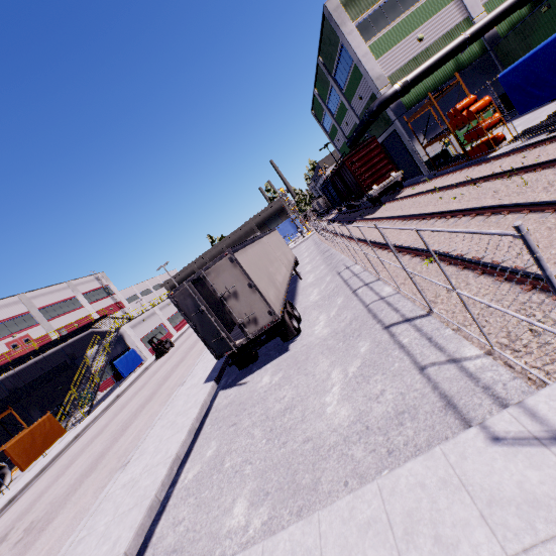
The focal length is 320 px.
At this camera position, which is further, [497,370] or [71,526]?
[71,526]

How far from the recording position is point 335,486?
472cm

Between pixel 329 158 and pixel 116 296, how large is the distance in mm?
51533

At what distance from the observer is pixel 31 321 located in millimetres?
37173

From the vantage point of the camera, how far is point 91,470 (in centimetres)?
1271

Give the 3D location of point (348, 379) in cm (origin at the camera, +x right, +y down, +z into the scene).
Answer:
(148, 215, 681)

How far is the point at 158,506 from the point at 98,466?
764 centimetres

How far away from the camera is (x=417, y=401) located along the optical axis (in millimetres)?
4929

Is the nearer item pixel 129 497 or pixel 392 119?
pixel 129 497

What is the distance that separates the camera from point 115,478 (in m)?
9.28

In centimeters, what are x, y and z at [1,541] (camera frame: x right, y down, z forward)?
(-1031, 982, 1195)

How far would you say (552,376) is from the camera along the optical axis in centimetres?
370

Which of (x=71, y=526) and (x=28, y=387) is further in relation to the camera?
(x=28, y=387)

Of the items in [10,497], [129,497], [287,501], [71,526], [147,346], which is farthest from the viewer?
[147,346]

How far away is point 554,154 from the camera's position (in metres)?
10.1

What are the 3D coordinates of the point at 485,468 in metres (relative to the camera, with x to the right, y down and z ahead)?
(2.01, 1.85, 3.15)

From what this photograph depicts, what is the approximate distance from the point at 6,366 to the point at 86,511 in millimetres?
26557

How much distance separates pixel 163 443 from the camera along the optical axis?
941 cm

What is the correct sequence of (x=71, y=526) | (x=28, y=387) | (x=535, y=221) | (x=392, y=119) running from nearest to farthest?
(x=535, y=221) < (x=71, y=526) < (x=392, y=119) < (x=28, y=387)

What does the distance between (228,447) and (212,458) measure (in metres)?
0.49

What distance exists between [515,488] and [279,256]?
620 inches

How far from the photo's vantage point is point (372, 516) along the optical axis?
135 inches

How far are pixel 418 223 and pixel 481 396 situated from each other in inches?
413
